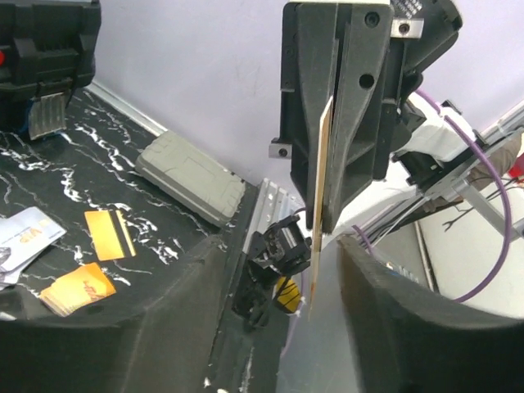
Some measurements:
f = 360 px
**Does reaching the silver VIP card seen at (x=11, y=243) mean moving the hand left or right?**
left

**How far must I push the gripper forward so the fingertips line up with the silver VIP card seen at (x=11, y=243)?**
148 millimetres

